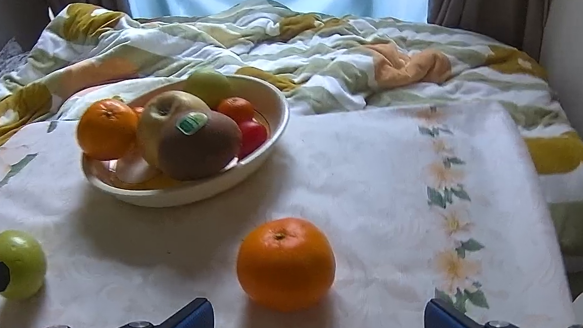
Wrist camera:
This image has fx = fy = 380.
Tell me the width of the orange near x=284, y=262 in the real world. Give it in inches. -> 2.2 inches
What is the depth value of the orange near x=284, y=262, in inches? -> 7.7 inches
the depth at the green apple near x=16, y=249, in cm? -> 20.1 centimetres
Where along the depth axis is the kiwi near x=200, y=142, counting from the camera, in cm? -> 23.8 centimetres
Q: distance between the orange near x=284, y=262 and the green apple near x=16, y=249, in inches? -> 7.7 inches
